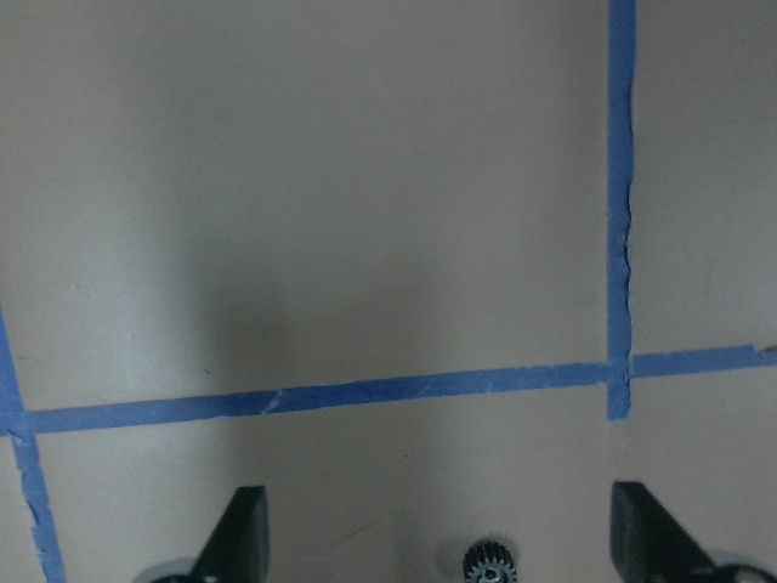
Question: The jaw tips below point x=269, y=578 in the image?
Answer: No.

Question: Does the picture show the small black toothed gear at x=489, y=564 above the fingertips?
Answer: No.

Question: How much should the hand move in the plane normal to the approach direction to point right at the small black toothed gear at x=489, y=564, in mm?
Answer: Move 28 mm to the right and 63 mm down.

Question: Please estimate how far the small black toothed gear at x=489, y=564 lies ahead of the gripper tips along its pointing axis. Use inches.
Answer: Close to 2.7 in.

